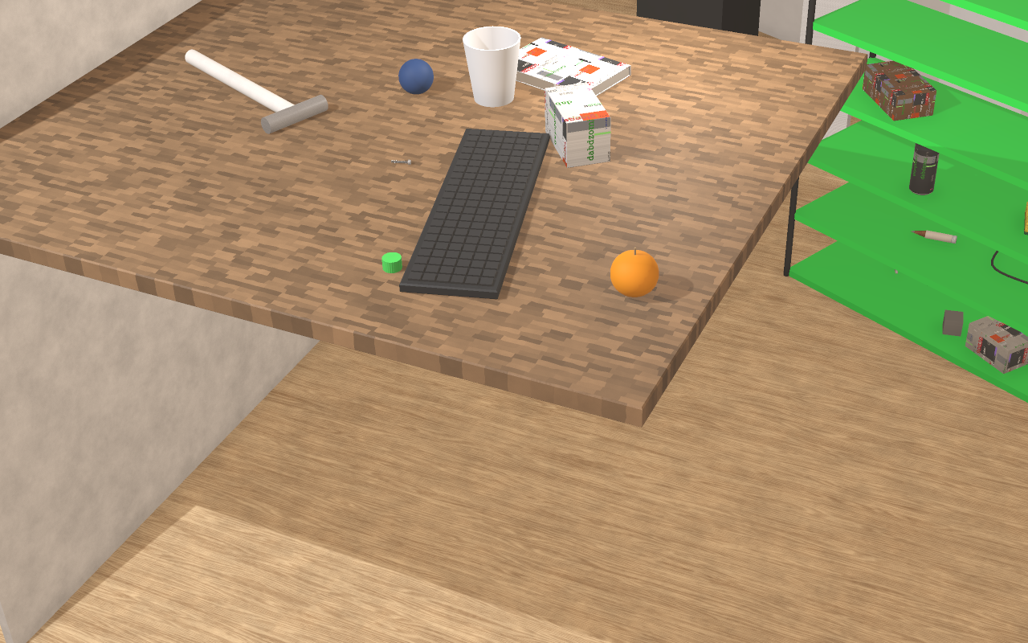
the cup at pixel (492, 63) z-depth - 7.5 feet.
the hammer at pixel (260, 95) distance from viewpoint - 7.7 feet.
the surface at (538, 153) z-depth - 7.2 feet.
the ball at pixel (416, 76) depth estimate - 7.7 feet.
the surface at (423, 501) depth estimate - 9.8 feet.
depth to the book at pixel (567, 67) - 7.9 feet.
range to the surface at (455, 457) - 10.1 feet.
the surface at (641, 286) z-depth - 6.1 feet.
